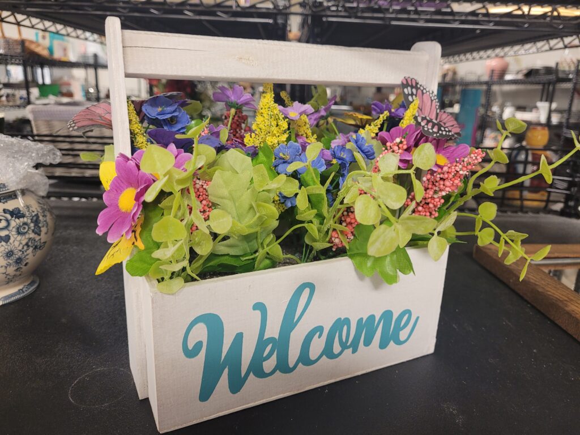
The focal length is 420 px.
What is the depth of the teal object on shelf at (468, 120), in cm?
172.8
